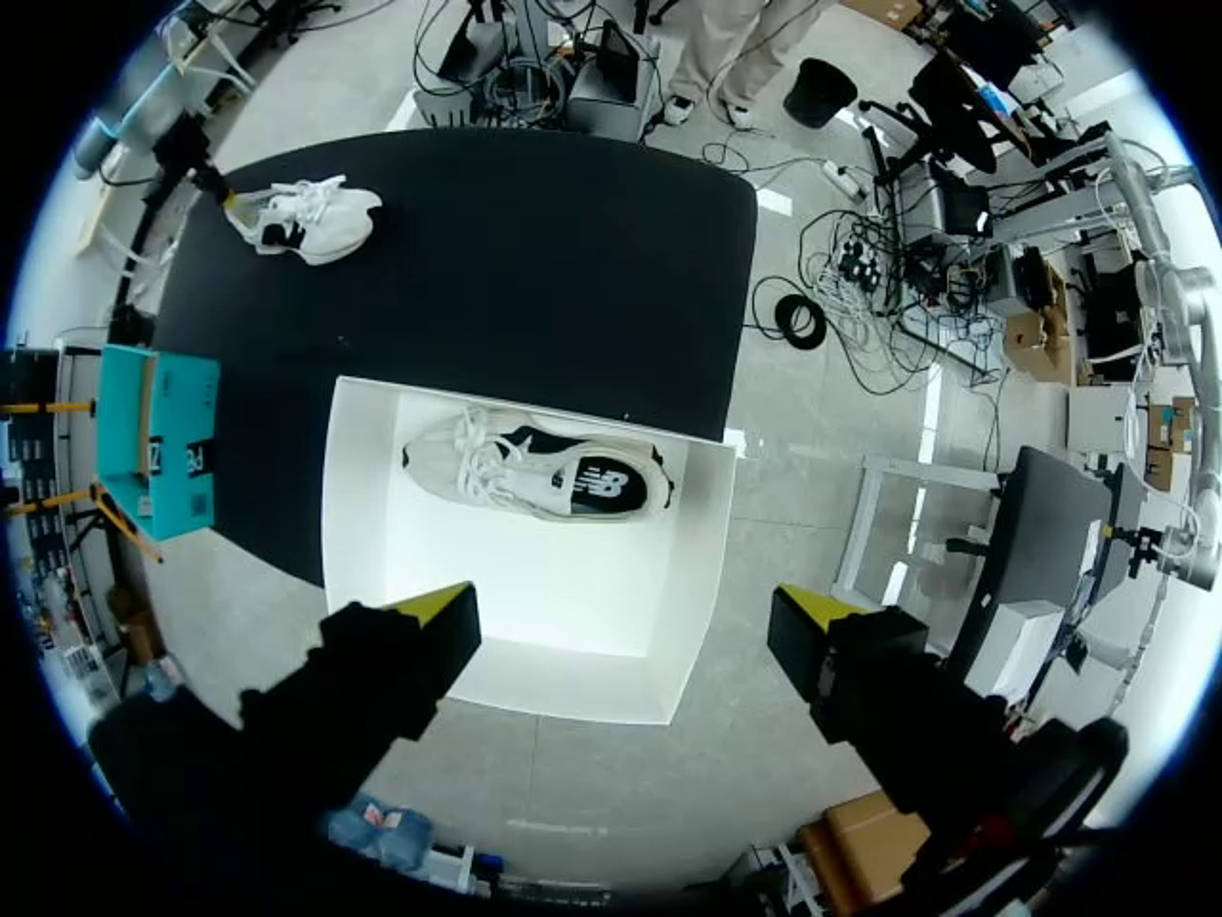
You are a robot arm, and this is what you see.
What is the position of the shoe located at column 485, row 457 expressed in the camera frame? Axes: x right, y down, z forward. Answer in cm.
-13.1, 0.7, 38.3

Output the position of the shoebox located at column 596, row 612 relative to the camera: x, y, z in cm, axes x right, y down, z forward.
-2.8, 20.5, 48.2

